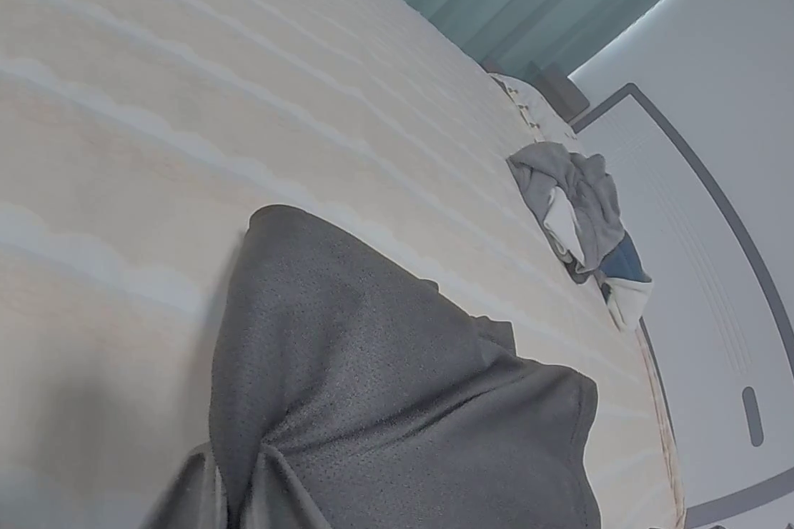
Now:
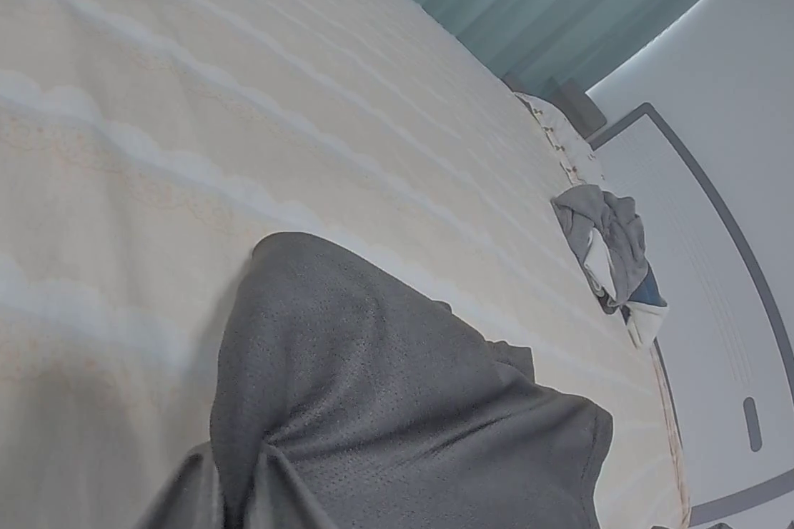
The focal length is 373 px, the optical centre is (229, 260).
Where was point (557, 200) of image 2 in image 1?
[513, 158]
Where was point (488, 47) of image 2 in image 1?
[462, 30]
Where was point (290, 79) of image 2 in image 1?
out of view
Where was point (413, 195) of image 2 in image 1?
[241, 85]
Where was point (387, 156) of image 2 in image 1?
[216, 50]
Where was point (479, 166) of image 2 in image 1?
[388, 95]
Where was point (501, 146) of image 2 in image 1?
[440, 96]
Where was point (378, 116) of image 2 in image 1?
[227, 22]
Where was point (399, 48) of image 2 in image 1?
out of view
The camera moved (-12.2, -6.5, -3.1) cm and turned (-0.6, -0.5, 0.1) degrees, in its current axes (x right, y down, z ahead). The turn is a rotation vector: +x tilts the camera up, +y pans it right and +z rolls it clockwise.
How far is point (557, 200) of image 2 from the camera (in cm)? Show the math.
In image 1: (513, 158)
Lens distortion: too large to triangulate
Depth ≈ 53.5 cm
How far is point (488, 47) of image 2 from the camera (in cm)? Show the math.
In image 1: (462, 30)
Lens distortion: too large to triangulate
Depth ≈ 126.0 cm
